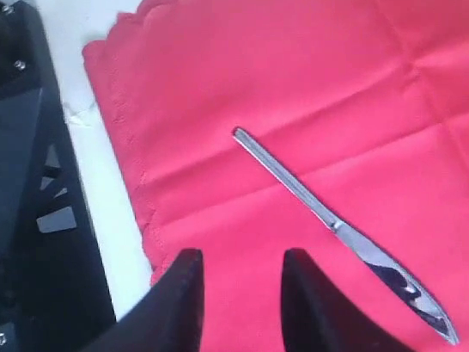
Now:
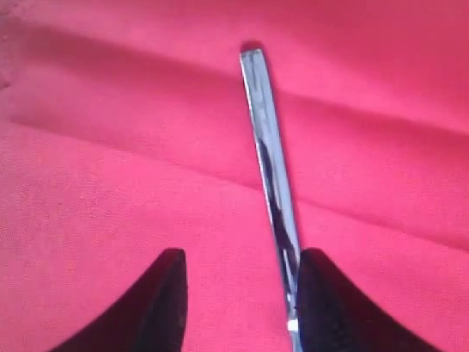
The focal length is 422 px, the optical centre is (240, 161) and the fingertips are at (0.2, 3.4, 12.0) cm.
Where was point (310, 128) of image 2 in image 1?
[281, 141]
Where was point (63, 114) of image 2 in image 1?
[181, 208]
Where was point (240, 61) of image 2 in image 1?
[234, 137]
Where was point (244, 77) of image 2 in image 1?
[239, 142]
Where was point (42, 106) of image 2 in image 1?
[172, 210]
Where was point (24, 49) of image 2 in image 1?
[153, 193]
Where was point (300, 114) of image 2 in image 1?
[272, 139]
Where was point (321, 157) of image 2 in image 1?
[294, 149]
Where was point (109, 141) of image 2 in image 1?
[205, 206]
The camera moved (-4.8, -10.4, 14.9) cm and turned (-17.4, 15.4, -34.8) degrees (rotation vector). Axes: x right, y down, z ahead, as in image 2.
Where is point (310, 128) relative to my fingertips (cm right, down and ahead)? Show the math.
Same point in image 1: (281, 141)
Lens distortion: small
Corrected for the turn = (281, 141) rotated by (17.4, -15.4, 34.8) degrees = (217, 8)
Parallax in y = 8 - 128 = -120 px
Pixels from centre = 8 - 161 = -153 px
Depth = (focal length * move down - pixels from centre * move ahead) / parallax = (422 * (-10.4) - (-153) * 14.9) / (-120) = (-4388.8 - (-2279.7)) / (-120) = -2109.1 / (-120) = 17.6 cm
Right of the camera = (x - centre x) * depth / focal length = (310 - 240) * 17.6 / 422 = 2.9 cm
Down from the camera = (y - centre y) * depth / focal length = (128 - 161) * 17.6 / 422 = -1.4 cm
Offset = (right, down, depth) - fingertips = (2.9, -1.4, 17.6) - (0.2, 3.4, 12.0) = (2.7, -4.8, 5.6) cm
Would the fingertips close on that exact spot? no
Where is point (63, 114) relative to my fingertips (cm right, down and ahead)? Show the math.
Same point in image 1: (181, 208)
Lens distortion: small
Corrected for the turn = (181, 208) rotated by (17.4, -15.4, 34.8) degrees = (83, 1)
Parallax in y = 1 - 114 = -113 px
Pixels from centre = 1 - 161 = -160 px
Depth = (focal length * move down - pixels from centre * move ahead) / parallax = (422 * (-10.4) - (-160) * 14.9) / (-113) = (-4388.8 - (-2384)) / (-113) = -2004.8 / (-113) = 17.7 cm
Right of the camera = (x - centre x) * depth / focal length = (63 - 240) * 17.7 / 422 = -7.4 cm
Down from the camera = (y - centre y) * depth / focal length = (114 - 161) * 17.7 / 422 = -2.0 cm
Offset = (right, down, depth) - fingertips = (-7.4, -2.0, 17.7) - (0.2, 3.4, 12.0) = (-7.6, -5.4, 5.7) cm
Would the fingertips close on that exact spot? no
